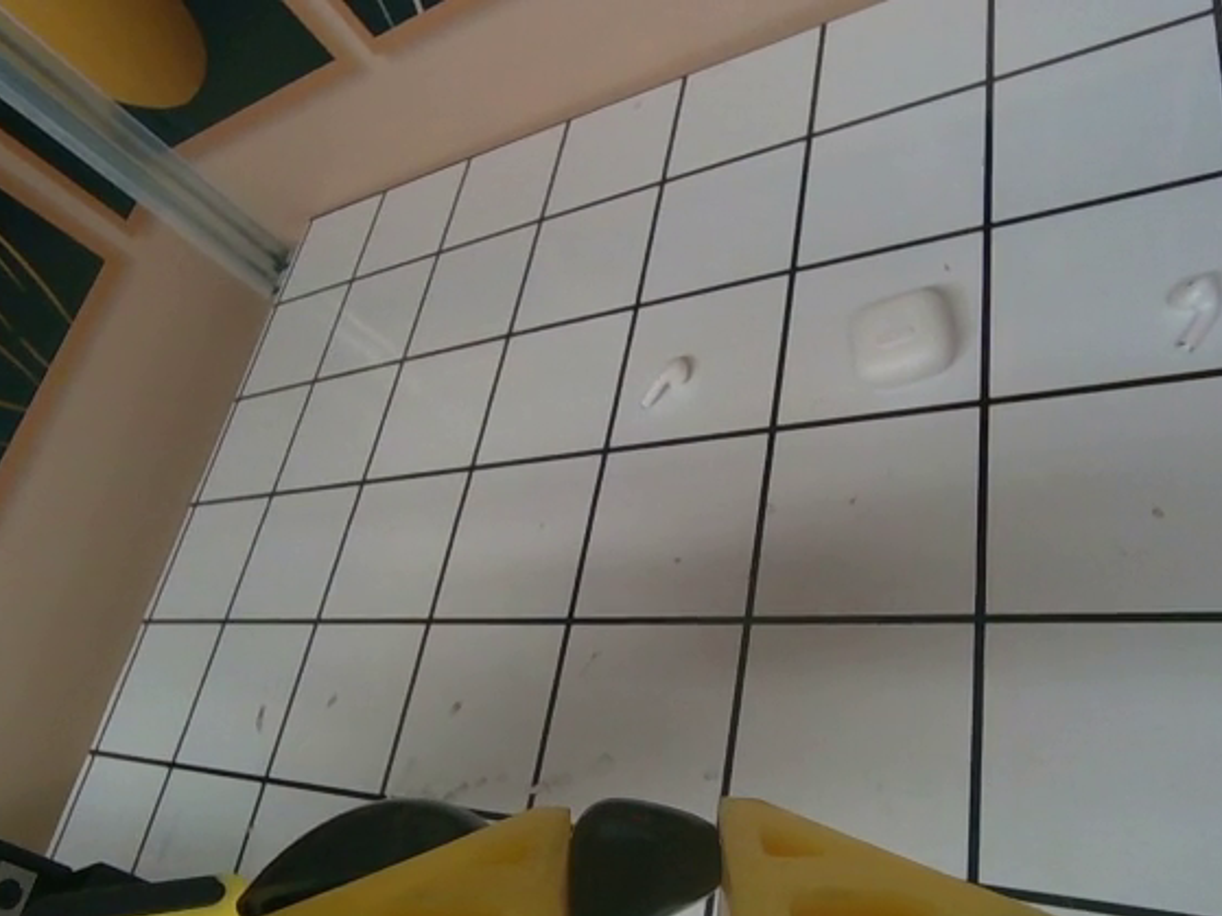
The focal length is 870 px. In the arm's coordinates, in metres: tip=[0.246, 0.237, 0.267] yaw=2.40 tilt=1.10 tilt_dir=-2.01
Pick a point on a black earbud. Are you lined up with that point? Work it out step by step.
Black earbud: at (632, 875)
Spot straight below the gripper: (645, 852)
Error right in the picture ≈ 0.000 m
Error up in the picture ≈ -0.003 m
Picture right, in the arm's axes = (cos(yaw), sin(yaw)) = (cos(2.40), sin(2.40)) = (-0.737, 0.675)
Picture up, in the arm's axes = (-sin(yaw), cos(yaw)) = (-0.675, -0.737)
Move = error right × picture right + error up × picture up = 0.000 × (-0.737, 0.675) + (-0.003) × (-0.675, -0.737) = (0.002, 0.002) m
Goal = tip + move = (0.246, 0.237) + (0.002, 0.002) = (0.248, 0.239) m
Distance to move = √(0.002² + 0.002²) = 0.003 m
Lined up (within 0.02 m)? 0.003 < 0.02, so yes
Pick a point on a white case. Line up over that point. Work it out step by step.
White case: at (903, 335)
Spot straight below the gripper: (645, 852)
Error right in the picture ≈ 0.010 m
Error up in the picture ≈ 0.259 m
Picture right, in the arm's axes = (cos(yaw), sin(yaw)) = (cos(2.40), sin(2.40)) = (-0.737, 0.675)
Picture up, in the arm's axes = (-sin(yaw), cos(yaw)) = (-0.675, -0.737)
Move = error right × picture right + error up × picture up = 0.010 × (-0.737, 0.675) + 0.259 × (-0.675, -0.737) = (-0.182, -0.184) m
Goal = tip + move = (0.246, 0.237) + (-0.182, -0.184) = (0.064, 0.053) m
Distance to move = √((-0.182)² + (-0.184)²) = 0.259 m
Lined up to begin with (within 0.02 m)? 0.259 ≥ 0.02, so no
